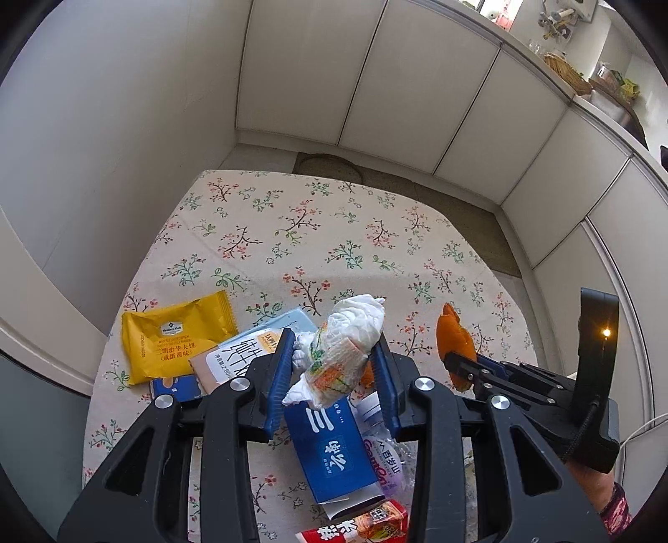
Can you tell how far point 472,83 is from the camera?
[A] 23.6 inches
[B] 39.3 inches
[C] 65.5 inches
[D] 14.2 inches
A
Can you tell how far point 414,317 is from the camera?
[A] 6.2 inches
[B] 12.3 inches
B
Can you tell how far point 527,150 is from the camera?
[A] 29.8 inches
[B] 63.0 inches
A
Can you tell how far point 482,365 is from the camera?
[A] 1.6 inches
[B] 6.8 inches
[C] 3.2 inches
B
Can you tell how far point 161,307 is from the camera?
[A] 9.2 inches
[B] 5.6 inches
A
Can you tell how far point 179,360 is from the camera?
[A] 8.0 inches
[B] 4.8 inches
A
